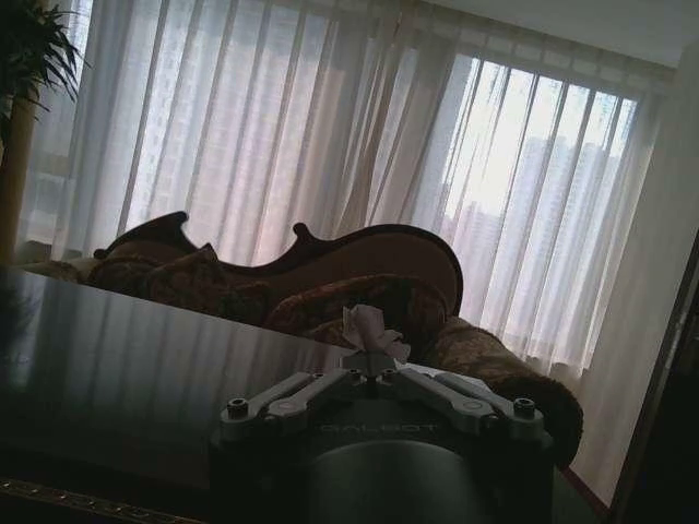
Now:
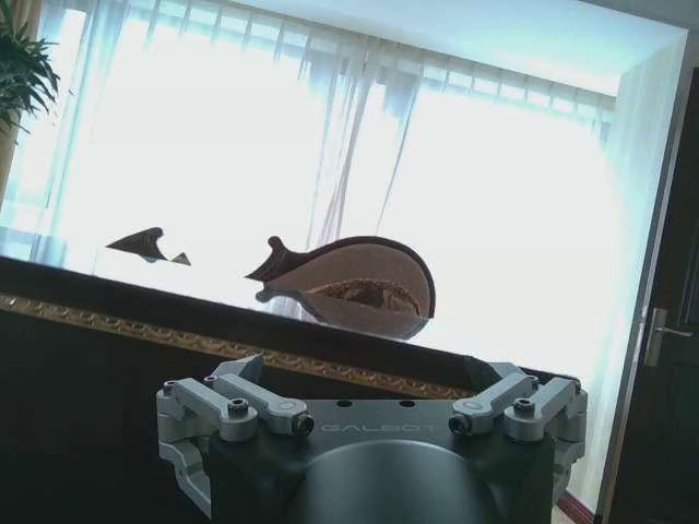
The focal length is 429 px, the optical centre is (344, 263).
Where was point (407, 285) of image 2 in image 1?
[436, 281]
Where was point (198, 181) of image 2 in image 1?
[220, 155]
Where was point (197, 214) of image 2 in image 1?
[220, 189]
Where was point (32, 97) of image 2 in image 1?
[49, 71]
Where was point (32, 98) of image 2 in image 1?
[49, 72]
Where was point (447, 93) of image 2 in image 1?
[485, 59]
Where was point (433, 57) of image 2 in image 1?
[471, 20]
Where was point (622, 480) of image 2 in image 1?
[640, 482]
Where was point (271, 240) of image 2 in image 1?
[296, 227]
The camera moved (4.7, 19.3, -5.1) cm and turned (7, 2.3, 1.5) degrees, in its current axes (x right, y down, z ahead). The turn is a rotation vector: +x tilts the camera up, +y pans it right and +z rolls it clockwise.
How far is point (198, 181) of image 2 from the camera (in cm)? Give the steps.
In image 1: (220, 155)
Lens distortion: small
Without the rotation = (220, 155) rotated by (-7, -2.3, -1.5) degrees = (202, 212)
Disparity in y = 212 - 181 = 31 px
Pixels from centre = 212 - 263 = -51 px
Depth = (focal length * move down - pixels from centre * move ahead) / disparity = (429 * 19.3 - (-51) * (-5.1)) / 31 = (8279.7 - 260.1) / 31 = 8019.6 / 31 = 258.7 cm
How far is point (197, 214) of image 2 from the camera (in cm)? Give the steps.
In image 1: (220, 189)
Lens distortion: small
Without the rotation = (220, 189) rotated by (-7, -2.3, -1.5) degrees = (202, 245)
Disparity in y = 245 - 214 = 31 px
Pixels from centre = 245 - 263 = -18 px
Depth = (focal length * move down - pixels from centre * move ahead) / disparity = (429 * 19.3 - (-18) * (-5.1)) / 31 = (8279.7 - 91.8) / 31 = 8187.9 / 31 = 264.1 cm
